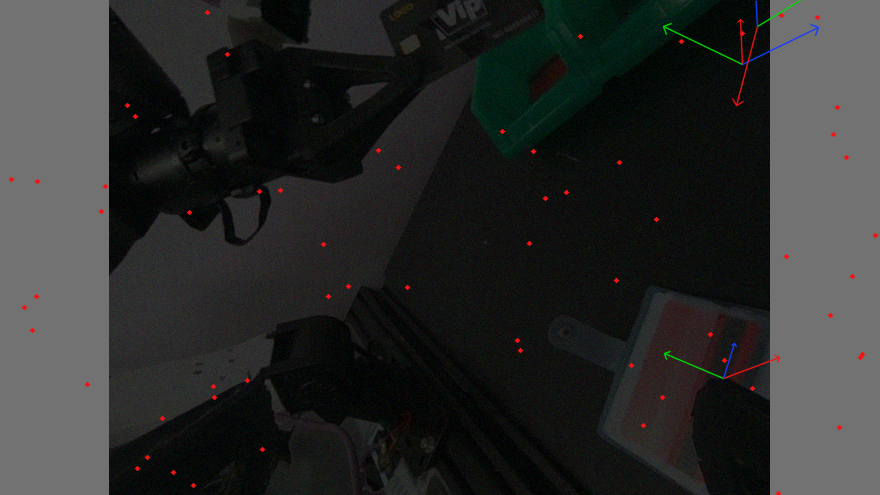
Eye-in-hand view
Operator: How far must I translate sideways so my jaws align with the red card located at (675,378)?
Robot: Right: 10.9 centimetres
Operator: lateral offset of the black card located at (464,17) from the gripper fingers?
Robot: Left: 1.0 centimetres
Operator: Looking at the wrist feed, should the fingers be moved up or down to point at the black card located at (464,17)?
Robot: Up
